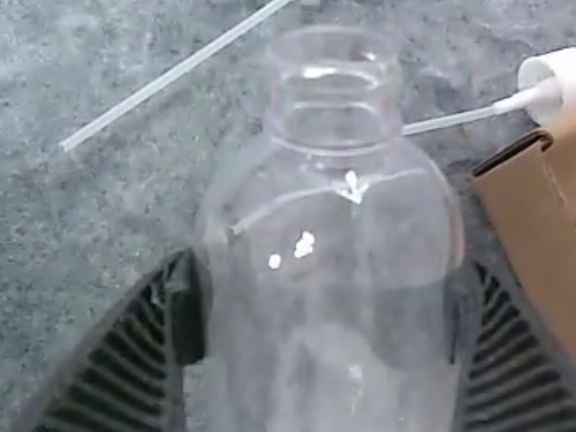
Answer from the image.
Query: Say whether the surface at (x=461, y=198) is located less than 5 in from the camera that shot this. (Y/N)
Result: N
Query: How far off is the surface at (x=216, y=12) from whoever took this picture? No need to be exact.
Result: Around 9 in.
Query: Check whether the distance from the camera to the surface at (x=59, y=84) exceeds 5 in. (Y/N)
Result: Y
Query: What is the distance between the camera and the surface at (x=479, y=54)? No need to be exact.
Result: Looks like 9 in.
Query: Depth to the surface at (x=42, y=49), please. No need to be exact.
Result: 9 in.
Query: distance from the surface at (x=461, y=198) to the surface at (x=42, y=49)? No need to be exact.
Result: The distance is about 5 in.
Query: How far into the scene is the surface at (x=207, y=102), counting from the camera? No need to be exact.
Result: The surface at (x=207, y=102) sits about 9 in away.
